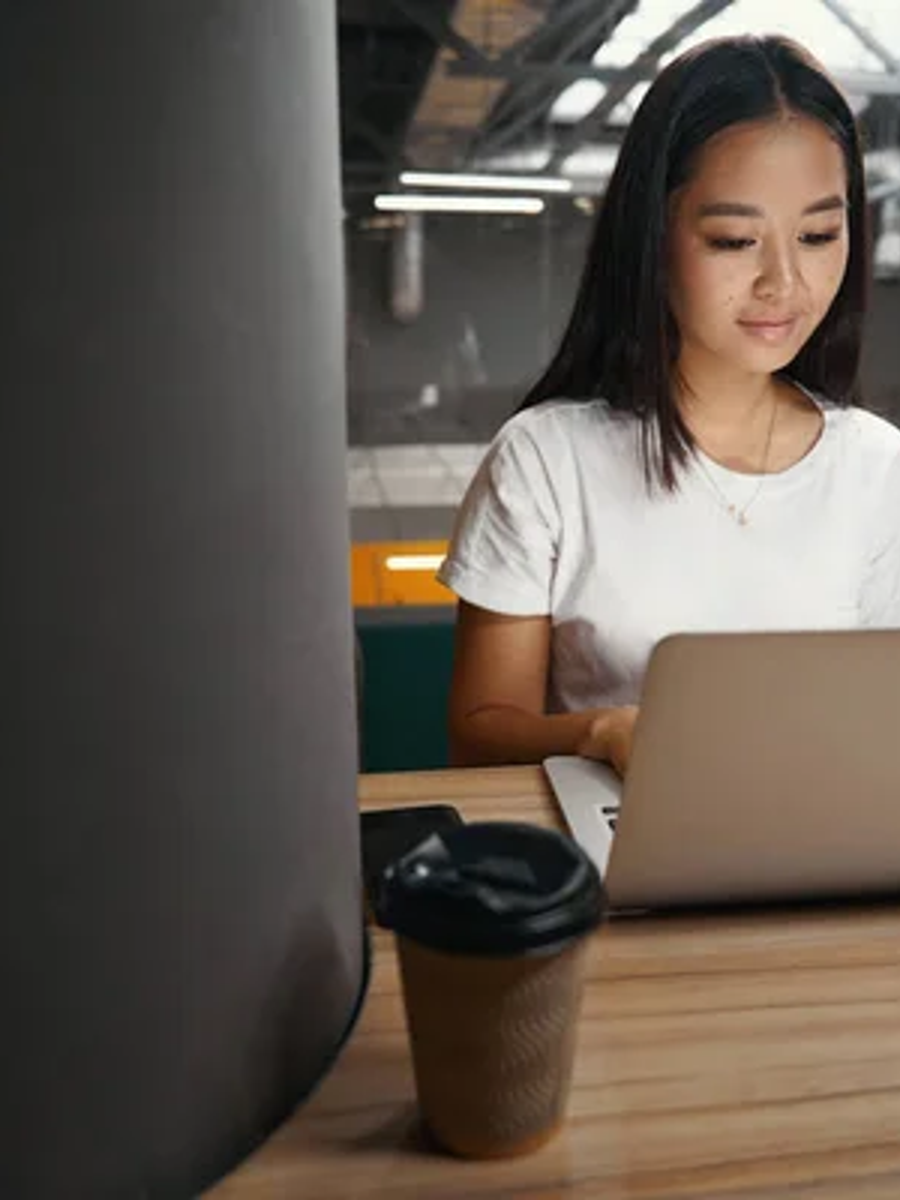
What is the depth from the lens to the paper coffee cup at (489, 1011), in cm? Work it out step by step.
Edge pixels: (489, 821), (489, 1159)
Actual size across the line of sight ≈ 16.9 cm
Size in the image = 1159 - 821 = 338 px
Focal length ≈ 1230 px
Distance = focal length × actual size / size in the image = 1230 × 16.9 / 338 = 61.5 cm
